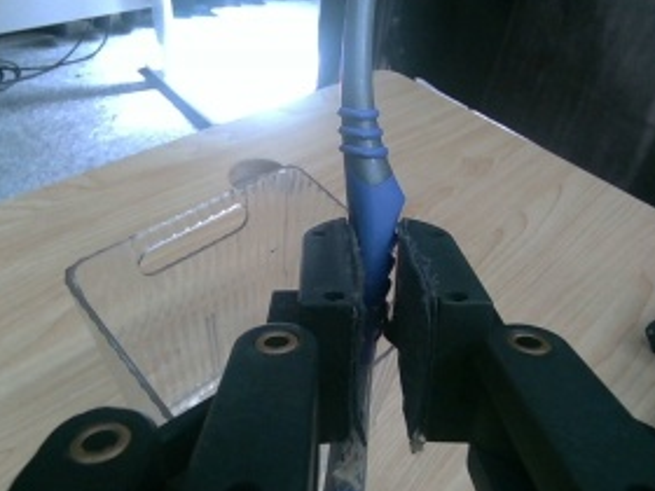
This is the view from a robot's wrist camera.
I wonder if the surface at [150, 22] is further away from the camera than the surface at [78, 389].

Yes.

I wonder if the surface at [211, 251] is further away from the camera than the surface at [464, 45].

No.

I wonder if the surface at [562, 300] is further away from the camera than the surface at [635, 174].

No.

